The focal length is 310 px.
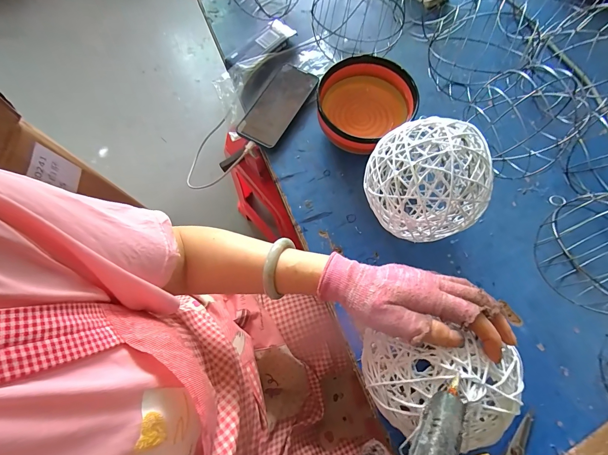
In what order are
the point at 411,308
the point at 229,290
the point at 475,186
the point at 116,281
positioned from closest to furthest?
the point at 116,281 → the point at 411,308 → the point at 475,186 → the point at 229,290

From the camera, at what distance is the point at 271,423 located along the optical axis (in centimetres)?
51.1

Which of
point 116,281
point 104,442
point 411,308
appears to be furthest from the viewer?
point 411,308

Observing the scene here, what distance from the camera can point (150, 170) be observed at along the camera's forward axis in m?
1.468

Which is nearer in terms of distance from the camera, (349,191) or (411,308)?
(411,308)

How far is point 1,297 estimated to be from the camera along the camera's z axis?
166mm

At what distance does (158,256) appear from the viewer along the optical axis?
1.021ft

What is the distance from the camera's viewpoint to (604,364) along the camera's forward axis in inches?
16.10

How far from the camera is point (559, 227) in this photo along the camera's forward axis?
0.462 m

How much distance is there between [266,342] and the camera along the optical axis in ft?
1.636

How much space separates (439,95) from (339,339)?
45.7cm

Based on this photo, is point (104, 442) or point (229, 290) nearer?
point (104, 442)

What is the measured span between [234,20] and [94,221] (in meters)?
0.569

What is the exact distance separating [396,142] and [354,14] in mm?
390

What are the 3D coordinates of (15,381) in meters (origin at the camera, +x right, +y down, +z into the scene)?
(-0.154, 0.082, 0.164)

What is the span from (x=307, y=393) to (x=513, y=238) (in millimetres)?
429

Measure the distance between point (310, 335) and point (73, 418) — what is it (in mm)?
367

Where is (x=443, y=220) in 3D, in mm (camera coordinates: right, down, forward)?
(162, -8, 355)

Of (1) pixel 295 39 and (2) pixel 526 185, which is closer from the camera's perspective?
(2) pixel 526 185

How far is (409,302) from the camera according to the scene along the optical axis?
27.6 centimetres

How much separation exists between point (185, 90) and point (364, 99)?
4.163ft

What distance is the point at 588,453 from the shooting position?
37.3 centimetres

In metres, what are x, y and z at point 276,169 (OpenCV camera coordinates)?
(-0.045, -0.095, 0.503)
